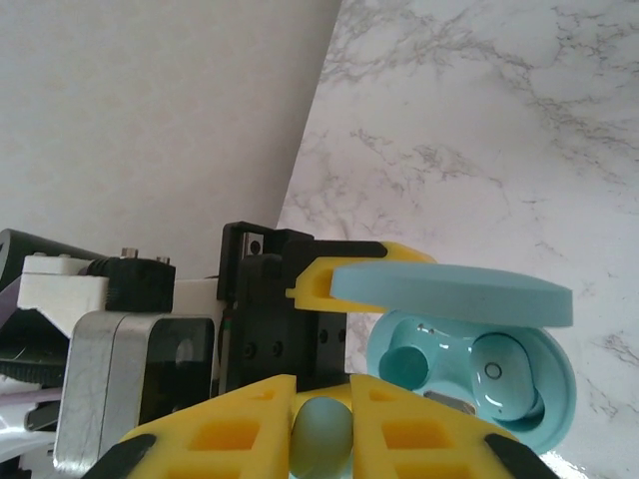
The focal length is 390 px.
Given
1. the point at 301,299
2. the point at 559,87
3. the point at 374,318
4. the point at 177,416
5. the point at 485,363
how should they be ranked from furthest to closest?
1. the point at 374,318
2. the point at 559,87
3. the point at 301,299
4. the point at 485,363
5. the point at 177,416

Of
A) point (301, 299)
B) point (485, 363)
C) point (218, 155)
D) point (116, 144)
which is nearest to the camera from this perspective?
point (485, 363)

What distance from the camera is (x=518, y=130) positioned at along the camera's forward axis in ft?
1.210

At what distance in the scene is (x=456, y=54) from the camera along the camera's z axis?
443 mm

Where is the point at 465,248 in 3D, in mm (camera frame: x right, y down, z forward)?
(148, 10, 399)

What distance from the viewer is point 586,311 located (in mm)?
302

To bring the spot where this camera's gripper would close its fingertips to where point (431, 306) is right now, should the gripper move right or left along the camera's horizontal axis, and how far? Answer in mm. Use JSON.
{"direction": "right", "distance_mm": 22}

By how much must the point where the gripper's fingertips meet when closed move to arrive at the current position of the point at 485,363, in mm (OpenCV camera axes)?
(44, -2, 13)

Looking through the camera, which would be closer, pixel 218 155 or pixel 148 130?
pixel 148 130

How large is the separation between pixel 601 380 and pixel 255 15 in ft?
2.276

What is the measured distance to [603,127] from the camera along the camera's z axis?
1.017 feet

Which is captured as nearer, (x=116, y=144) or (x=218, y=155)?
(x=116, y=144)

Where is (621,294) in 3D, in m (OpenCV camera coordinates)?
(0.222, 0.041, 0.285)

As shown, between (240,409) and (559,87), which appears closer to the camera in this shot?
(240,409)

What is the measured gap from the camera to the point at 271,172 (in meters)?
0.768

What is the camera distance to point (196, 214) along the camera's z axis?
713mm

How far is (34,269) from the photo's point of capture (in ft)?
0.407

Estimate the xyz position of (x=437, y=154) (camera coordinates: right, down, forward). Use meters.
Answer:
(0.134, -0.098, 0.446)

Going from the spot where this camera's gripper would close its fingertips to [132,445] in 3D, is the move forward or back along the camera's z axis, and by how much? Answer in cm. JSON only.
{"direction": "back", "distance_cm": 3.3}

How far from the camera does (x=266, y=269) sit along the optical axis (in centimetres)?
14.9

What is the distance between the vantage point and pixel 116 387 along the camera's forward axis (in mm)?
98

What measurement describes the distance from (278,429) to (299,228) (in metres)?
0.613

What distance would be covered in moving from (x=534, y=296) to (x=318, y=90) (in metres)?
0.671

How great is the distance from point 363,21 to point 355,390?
2.096 feet

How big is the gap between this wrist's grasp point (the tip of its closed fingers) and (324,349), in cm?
8.0

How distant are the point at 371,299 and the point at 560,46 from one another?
1.237 feet

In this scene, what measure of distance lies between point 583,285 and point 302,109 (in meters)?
0.594
